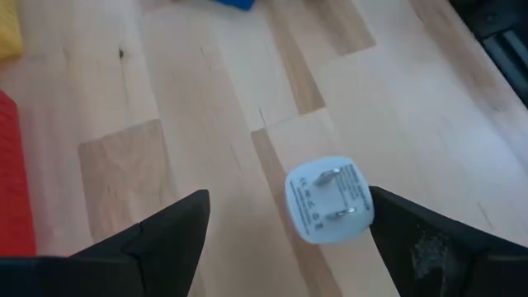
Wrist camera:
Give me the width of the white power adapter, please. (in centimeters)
3.0cm.
